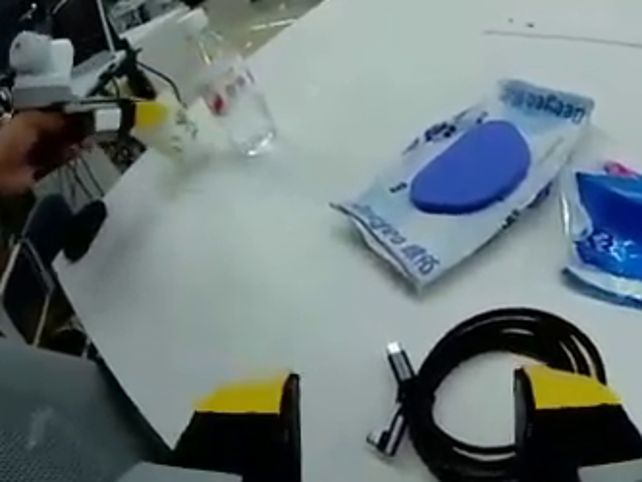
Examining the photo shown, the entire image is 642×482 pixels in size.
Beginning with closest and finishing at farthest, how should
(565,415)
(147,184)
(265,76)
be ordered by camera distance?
(565,415) < (147,184) < (265,76)

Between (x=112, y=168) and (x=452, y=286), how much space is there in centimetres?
189.9

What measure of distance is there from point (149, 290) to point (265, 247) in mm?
140

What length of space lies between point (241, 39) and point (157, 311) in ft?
12.424

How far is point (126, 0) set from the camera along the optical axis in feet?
15.007

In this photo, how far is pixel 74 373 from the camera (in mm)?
322

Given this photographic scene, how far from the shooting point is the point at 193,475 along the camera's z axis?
0.220 feet

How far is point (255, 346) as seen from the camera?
292 mm

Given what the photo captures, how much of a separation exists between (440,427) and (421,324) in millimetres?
68

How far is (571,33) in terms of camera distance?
37.5 cm

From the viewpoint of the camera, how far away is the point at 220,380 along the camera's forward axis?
284mm

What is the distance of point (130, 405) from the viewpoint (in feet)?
1.033

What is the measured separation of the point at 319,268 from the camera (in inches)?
12.28

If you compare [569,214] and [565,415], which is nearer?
[565,415]

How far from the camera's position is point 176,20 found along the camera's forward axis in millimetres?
1751

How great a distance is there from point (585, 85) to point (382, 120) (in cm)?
21.2

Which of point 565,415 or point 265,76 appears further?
point 265,76

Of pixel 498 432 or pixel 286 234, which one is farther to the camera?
pixel 286 234

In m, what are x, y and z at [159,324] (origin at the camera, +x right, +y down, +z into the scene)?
(-0.151, 0.078, 0.351)

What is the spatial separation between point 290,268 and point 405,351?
0.123 m

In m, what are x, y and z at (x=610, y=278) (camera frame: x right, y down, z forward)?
(0.170, 0.027, 0.199)

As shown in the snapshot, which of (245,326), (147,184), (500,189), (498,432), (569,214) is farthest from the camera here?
(147,184)

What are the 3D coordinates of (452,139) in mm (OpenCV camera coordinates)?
(111, -87, 330)
